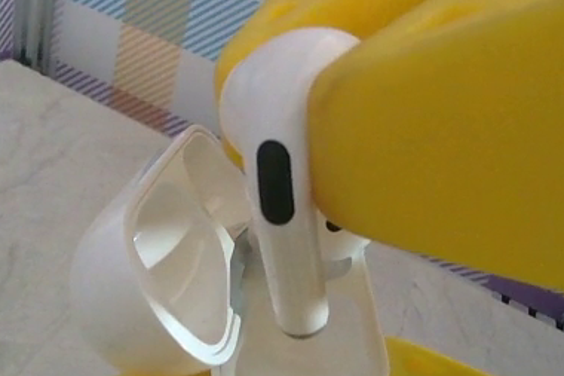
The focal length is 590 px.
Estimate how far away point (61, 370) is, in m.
0.38
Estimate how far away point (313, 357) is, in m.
0.07
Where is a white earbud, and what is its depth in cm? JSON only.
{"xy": [263, 110], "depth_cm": 5.1}
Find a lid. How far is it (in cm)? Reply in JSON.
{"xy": [150, 277], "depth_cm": 5.9}
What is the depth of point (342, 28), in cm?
7.1
